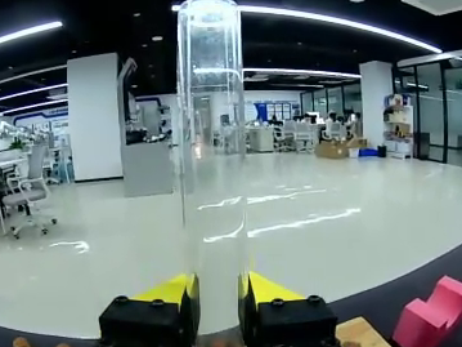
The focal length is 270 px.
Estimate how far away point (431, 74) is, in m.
4.51
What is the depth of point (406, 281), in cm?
25.8
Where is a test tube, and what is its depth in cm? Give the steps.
Position in the image: (210, 62)
Edges: (183, 200), (244, 199)
Size in the image = sqrt((244 - 183)^2 + (200 - 199)^2) = 61 px
Actual size ≈ 2.0 cm
Depth = focal length * actual size / size in the image = 270 * 2.0 / 61 = 8.9 cm
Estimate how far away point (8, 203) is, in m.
2.16
